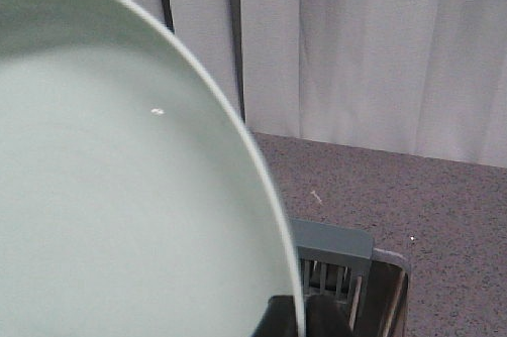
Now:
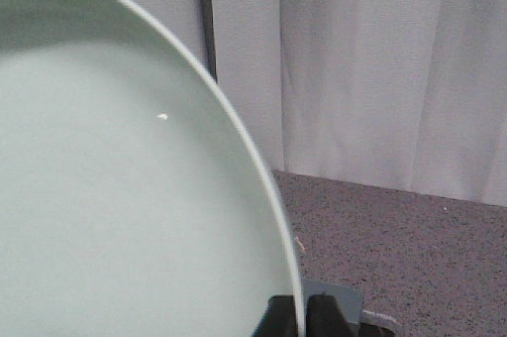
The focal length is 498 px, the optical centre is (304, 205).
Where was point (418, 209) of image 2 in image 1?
[421, 169]
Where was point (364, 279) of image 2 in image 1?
[374, 225]
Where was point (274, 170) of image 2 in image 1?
[290, 137]
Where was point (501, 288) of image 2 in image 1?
[495, 231]
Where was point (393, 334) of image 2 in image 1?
[400, 269]
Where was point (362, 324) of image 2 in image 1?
[372, 262]
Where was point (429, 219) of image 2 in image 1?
[431, 177]
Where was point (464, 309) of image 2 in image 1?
[462, 248]
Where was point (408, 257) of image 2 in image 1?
[413, 208]
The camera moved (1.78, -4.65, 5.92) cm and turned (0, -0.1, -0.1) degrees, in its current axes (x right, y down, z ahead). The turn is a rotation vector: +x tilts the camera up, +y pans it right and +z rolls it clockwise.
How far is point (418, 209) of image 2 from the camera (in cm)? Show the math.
Match in image 1: (421, 169)
Lens distortion: small
With the camera's turn undone = (421, 169) rotated by (0, 0.1, 0.1) degrees = (422, 169)
Disparity in y = 169 - 209 = -40 px
Pixels from centre = 169 - 205 = -36 px
Depth = (focal length * move down - pixels from centre * move ahead) / disparity = (498 * (-4.65) - (-36) * 5.92) / (-40) = (-2315.7 - (-213.12)) / (-40) = -2102.58 / (-40) = 52.6 cm
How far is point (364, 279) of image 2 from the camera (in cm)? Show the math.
Match in image 1: (374, 225)
Lens distortion: small
With the camera's turn undone = (374, 225) rotated by (0, 0.1, 0.1) degrees = (375, 225)
Disparity in y = 225 - 279 = -54 px
Pixels from centre = 225 - 205 = 20 px
Depth = (focal length * move down - pixels from centre * move ahead) / disparity = (498 * (-4.65) - 20 * 5.92) / (-54) = (-2315.7 - 118.4) / (-54) = -2434.1 / (-54) = 45.1 cm
